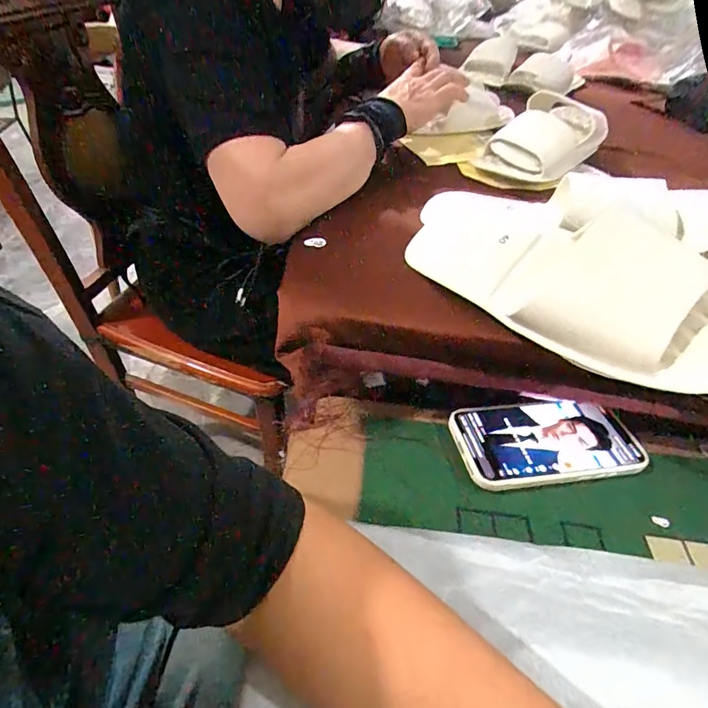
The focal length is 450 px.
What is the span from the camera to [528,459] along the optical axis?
16.06 inches

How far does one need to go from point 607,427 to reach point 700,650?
17.7 cm

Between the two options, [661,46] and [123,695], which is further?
[661,46]

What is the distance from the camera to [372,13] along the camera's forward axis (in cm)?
102.0

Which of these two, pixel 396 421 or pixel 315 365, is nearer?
pixel 315 365

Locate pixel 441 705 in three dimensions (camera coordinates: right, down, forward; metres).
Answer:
(0.043, 0.175, 0.234)

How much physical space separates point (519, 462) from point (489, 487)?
3.7cm

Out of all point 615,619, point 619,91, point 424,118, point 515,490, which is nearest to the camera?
point 615,619

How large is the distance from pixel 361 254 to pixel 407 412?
0.161 metres

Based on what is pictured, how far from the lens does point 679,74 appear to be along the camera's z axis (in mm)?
855

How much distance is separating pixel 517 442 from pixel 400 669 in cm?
23.3

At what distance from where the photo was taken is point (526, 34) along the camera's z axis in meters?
1.075

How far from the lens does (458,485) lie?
396 mm

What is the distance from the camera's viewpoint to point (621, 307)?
33.2cm

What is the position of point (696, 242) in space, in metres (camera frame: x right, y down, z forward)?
(0.279, -0.092, 0.383)

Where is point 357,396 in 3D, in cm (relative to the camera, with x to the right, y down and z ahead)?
(0.2, 4.2, 44.8)

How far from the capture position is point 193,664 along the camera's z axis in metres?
0.372

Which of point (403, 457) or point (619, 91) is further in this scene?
point (619, 91)

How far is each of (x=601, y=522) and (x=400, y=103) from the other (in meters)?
0.489

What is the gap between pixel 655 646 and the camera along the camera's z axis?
1.078 ft

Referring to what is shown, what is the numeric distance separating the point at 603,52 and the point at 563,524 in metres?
1.024

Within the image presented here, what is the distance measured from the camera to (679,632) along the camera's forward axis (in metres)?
0.335

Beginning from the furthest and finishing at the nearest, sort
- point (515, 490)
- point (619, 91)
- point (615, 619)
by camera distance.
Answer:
1. point (619, 91)
2. point (515, 490)
3. point (615, 619)
